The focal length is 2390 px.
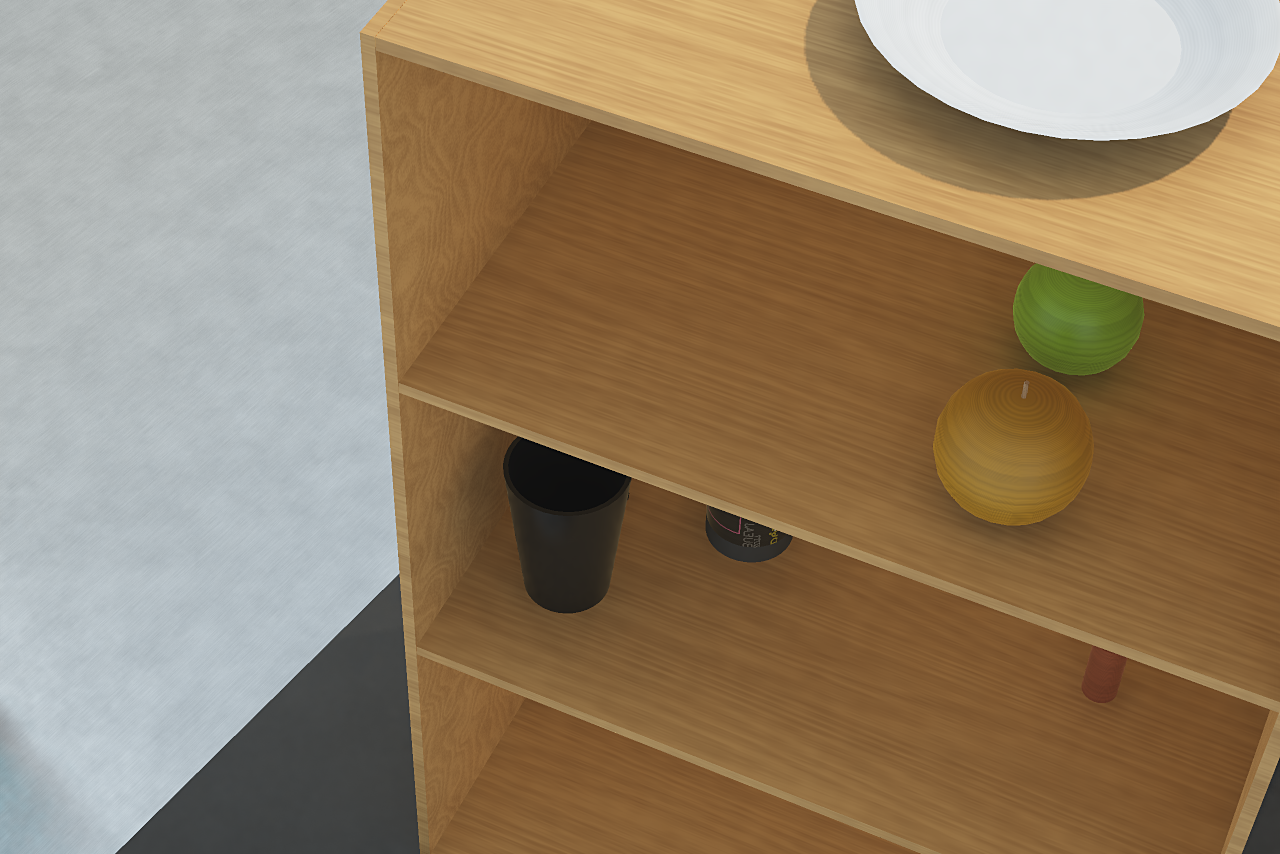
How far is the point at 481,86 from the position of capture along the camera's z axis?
4.065ft

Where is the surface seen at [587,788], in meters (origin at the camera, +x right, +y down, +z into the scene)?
(-0.036, 0.250, 1.649)

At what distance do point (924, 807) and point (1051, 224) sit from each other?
0.46 meters

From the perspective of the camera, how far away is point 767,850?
161.9 centimetres

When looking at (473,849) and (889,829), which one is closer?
(889,829)

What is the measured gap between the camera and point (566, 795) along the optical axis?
1645 millimetres

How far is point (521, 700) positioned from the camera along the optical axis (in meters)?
1.69

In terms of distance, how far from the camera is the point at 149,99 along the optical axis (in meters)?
3.40

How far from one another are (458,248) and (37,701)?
157.3 centimetres

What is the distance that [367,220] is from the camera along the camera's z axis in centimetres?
324.1

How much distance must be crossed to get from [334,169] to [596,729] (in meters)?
1.77

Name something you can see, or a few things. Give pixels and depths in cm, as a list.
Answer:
- cylinder (1103, 675): 140.6 cm

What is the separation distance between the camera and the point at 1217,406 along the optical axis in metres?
1.27

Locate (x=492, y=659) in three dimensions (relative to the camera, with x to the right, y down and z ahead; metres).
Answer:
(-0.089, 0.140, 1.434)

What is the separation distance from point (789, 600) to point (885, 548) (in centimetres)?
27.6

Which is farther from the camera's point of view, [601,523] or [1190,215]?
[601,523]

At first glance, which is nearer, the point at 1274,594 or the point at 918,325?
the point at 1274,594

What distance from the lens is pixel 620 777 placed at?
165.6cm
